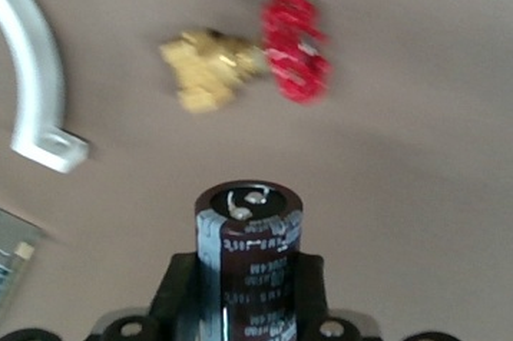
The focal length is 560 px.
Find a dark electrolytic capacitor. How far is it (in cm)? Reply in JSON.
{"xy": [248, 219], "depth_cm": 14.6}
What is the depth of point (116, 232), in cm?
31.5
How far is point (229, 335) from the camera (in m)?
0.15
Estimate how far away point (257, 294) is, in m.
0.15
